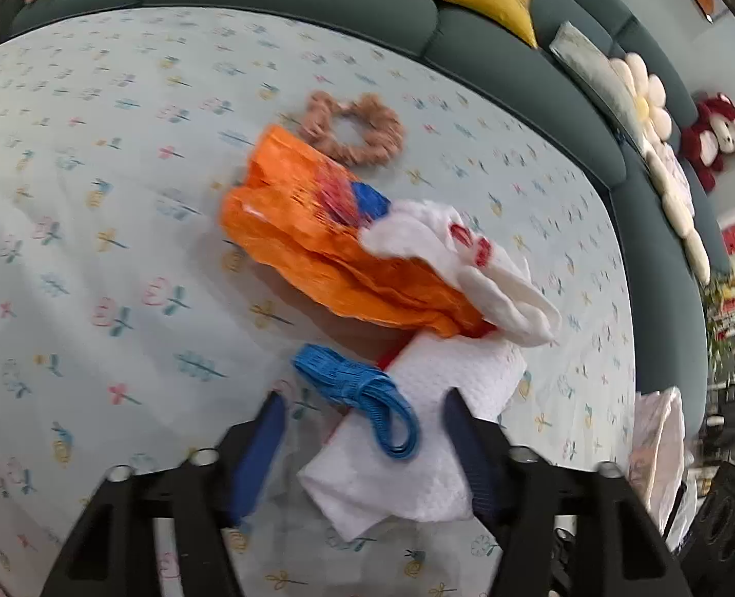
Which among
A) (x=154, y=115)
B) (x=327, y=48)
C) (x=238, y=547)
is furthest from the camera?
(x=327, y=48)

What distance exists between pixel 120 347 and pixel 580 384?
32.1 cm

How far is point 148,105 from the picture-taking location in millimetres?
150

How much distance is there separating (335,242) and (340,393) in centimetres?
6.7

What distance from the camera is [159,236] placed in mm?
135

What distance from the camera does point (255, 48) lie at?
0.200 m

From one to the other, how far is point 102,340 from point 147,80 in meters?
0.197

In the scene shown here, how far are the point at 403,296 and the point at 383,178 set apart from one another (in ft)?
0.306

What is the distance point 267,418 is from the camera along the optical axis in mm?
94

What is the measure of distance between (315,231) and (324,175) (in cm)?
4.0

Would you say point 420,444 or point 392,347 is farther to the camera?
point 392,347

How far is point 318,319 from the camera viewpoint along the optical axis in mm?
156

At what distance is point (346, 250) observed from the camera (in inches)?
5.78

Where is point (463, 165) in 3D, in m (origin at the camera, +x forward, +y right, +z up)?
(0.235, 0.079, 0.109)

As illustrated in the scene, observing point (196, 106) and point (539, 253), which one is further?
point (539, 253)

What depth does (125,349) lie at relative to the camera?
0.114 meters

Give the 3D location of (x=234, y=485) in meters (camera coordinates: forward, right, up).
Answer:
(0.065, -0.034, -0.047)

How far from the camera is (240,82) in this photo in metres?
0.183

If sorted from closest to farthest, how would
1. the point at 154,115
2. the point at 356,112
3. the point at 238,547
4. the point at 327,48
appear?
1. the point at 238,547
2. the point at 154,115
3. the point at 356,112
4. the point at 327,48

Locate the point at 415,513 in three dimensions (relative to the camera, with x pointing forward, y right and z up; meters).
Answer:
(0.101, 0.019, -0.083)

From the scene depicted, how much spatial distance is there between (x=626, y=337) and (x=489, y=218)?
9.36 inches

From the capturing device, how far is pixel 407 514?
0.330ft

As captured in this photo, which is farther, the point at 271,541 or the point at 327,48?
the point at 327,48
